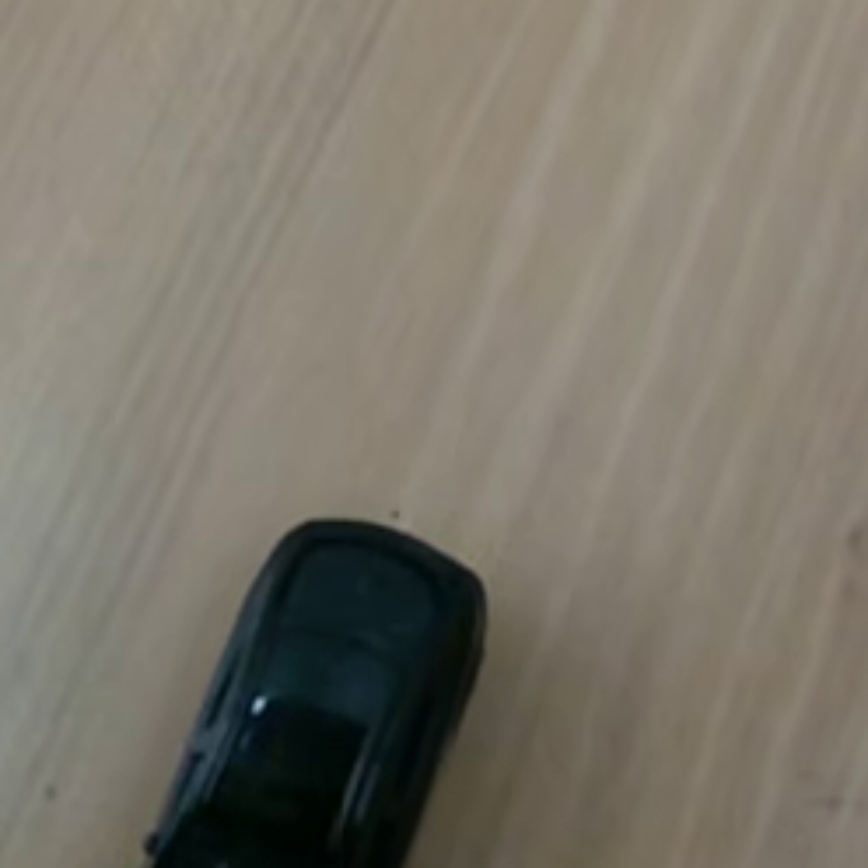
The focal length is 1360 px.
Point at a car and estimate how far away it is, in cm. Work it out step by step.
Pixel: (355, 645)
Edge pixels: (176, 774), (402, 860)
Size in pixels = √((402 - 176)² + (860 - 774)²) = 242 px
True size ≈ 2.7 cm
Distance from the camera = focal length · true size / size in pixels = 1360 · 2.7 / 242 = 15.2 cm
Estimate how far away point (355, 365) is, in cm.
17.7
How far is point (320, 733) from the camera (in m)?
0.146
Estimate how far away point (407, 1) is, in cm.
18.8
